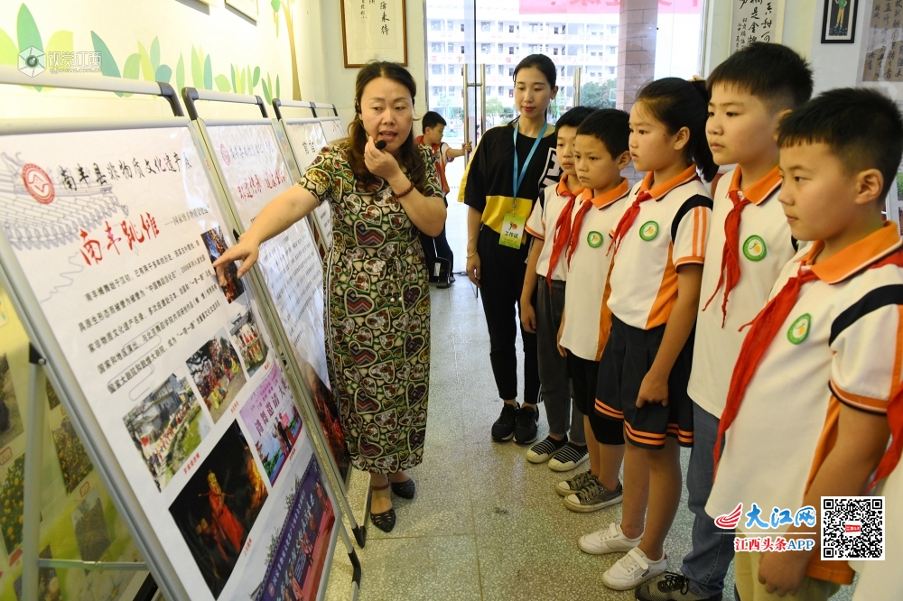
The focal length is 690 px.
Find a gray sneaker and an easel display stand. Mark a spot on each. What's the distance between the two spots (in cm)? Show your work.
Gray sneaker: at (593, 498), depth ≈ 236.6 cm
Easel display stand: at (280, 268), depth ≈ 222.6 cm
Gap in the image plane ≈ 129.7 cm
Depth gap = 236.6 - 222.6 = 14.0 cm
Distance = sqrt(gap in the image plane^2 + depth gap^2) = sqrt(129.7^2 + 14.0^2) = 130.5 cm
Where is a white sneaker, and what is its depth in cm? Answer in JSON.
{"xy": [608, 541], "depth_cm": 215.0}
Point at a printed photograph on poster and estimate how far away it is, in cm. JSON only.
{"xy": [219, 508], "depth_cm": 142.6}
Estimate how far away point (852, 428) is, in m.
1.257
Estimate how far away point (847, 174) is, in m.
1.288
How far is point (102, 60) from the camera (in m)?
1.968
